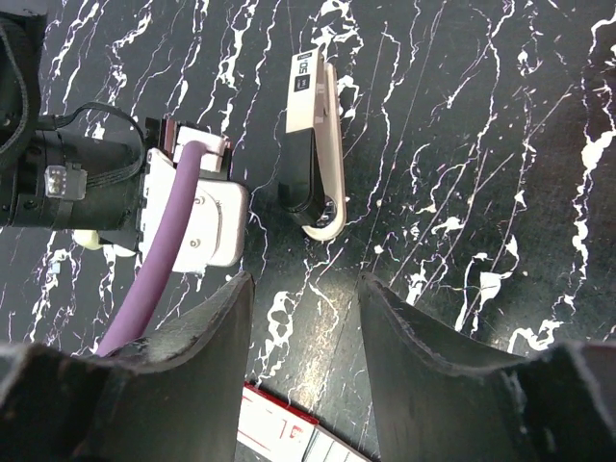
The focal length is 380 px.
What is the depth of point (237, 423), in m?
0.12
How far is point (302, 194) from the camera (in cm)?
25.3
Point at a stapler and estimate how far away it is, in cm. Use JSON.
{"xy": [311, 172], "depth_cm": 25.6}
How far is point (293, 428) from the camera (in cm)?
27.7
